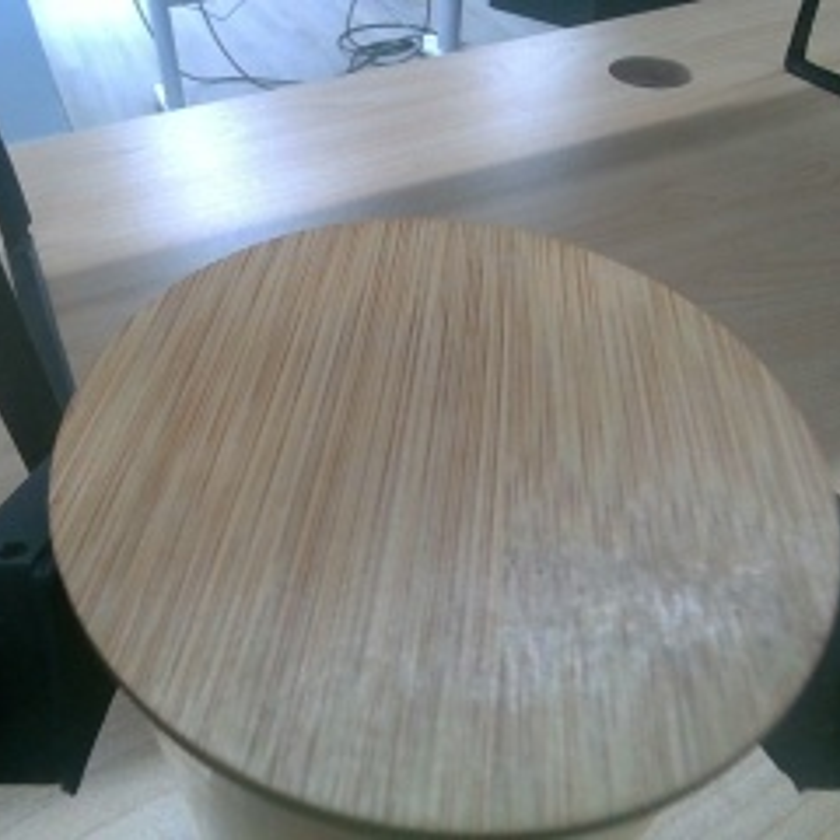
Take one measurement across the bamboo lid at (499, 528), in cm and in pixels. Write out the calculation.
Actual size: about 5.9 cm
Edges: (54, 528), (838, 528)
Size in pixels = 838 - 54 = 784 px
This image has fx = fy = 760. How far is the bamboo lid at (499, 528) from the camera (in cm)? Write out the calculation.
Depth = focal length * actual size / size in pixels = 760 * 5.9 / 784 = 5.7 cm
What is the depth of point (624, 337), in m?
0.07
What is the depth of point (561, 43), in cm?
49.7
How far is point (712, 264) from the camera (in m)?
0.32
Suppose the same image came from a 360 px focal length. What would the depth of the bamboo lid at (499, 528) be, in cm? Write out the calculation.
Depth = focal length * actual size / size in pixels = 360 * 5.9 / 784 = 2.7 cm
